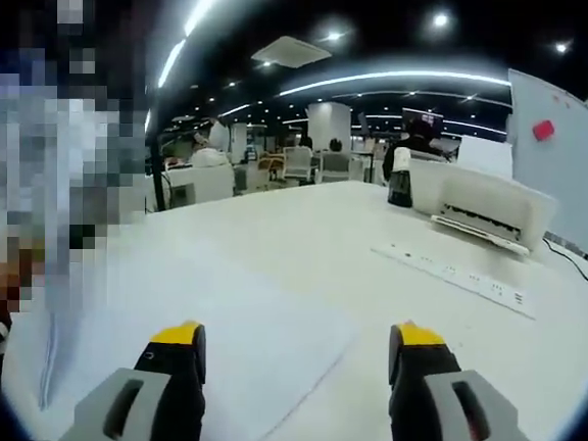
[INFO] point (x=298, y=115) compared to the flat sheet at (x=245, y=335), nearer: flat sheet at (x=245, y=335)
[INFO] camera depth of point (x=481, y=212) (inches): 15.4
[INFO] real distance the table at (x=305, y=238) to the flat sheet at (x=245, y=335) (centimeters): 21.1
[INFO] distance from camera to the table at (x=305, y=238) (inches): 13.7
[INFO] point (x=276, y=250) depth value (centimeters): 30.7
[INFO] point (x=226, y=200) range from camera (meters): 0.592
